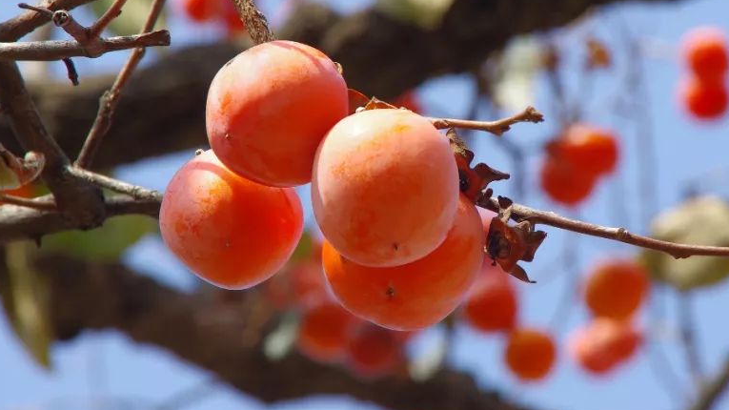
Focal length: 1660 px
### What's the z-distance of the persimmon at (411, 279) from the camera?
58.8 centimetres

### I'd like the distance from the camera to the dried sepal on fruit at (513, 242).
58.3 centimetres

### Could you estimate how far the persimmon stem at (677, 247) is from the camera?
57.0 centimetres

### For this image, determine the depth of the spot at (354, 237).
55.7 centimetres

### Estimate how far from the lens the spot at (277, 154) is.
56.9 centimetres

